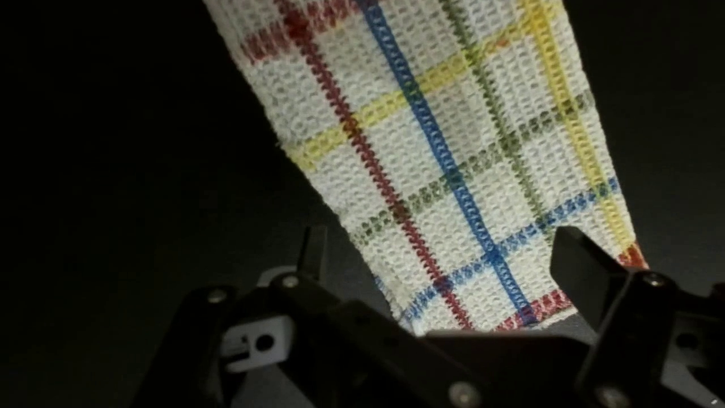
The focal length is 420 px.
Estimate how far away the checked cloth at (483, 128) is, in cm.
18.0
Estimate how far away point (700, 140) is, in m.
0.21
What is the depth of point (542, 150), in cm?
18.8
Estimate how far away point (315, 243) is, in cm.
14.1
